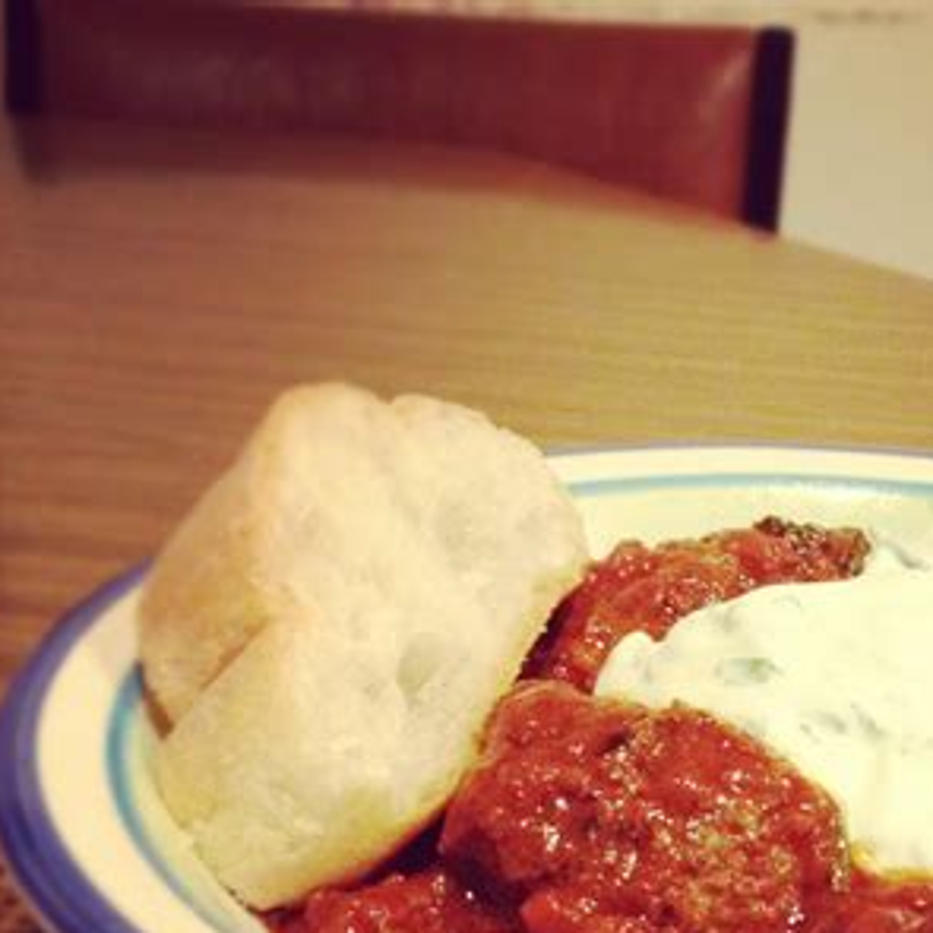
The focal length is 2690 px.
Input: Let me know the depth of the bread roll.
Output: Roughly 378mm.
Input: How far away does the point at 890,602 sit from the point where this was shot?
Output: Roughly 398mm.
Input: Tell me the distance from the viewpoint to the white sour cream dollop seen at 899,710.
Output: Roughly 378mm.
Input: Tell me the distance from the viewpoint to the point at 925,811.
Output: Roughly 367mm.
